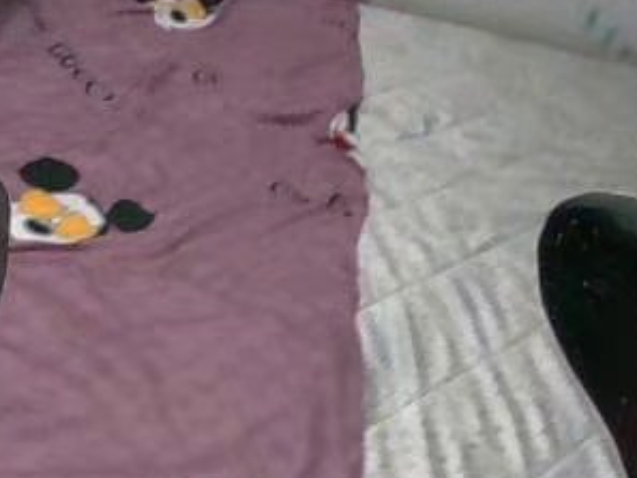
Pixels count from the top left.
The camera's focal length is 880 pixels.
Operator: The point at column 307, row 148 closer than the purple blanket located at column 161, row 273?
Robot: no
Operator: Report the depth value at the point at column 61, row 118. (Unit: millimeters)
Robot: 809 mm
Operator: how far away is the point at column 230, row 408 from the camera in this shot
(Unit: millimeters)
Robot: 577 mm
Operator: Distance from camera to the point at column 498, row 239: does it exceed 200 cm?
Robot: no
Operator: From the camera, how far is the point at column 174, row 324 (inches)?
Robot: 24.8 in
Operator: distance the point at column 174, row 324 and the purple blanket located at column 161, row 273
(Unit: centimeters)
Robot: 5.9 cm
